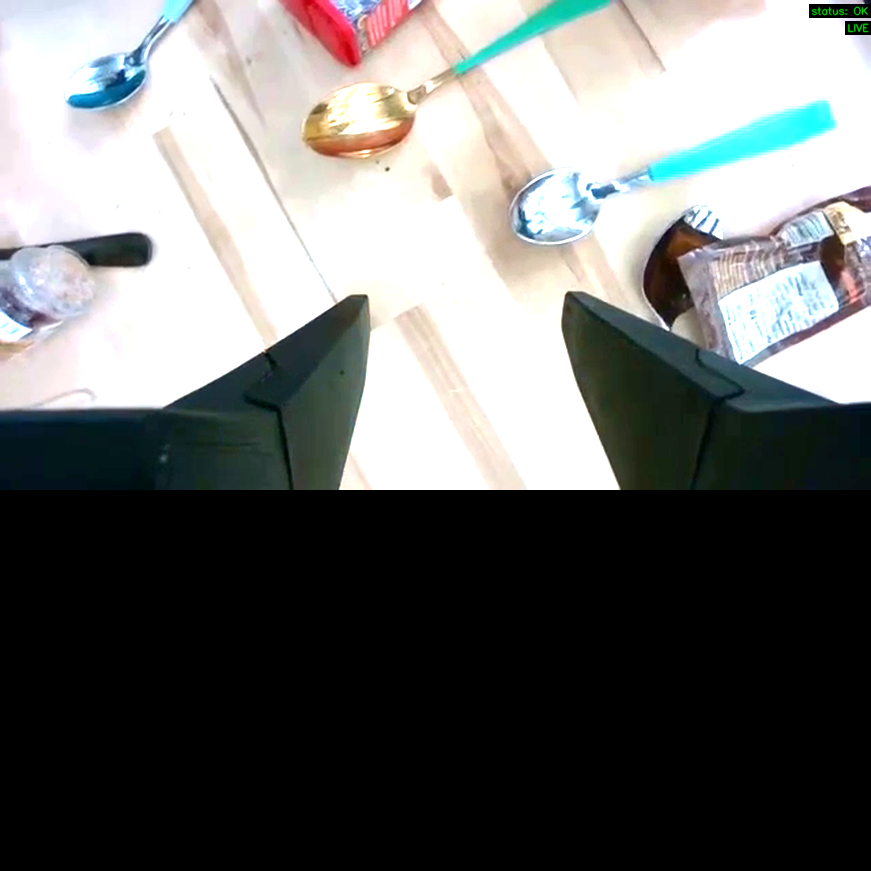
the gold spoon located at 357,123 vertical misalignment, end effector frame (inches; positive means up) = 1.3
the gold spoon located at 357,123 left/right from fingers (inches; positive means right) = -1.9
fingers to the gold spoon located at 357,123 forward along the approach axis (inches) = 5.2
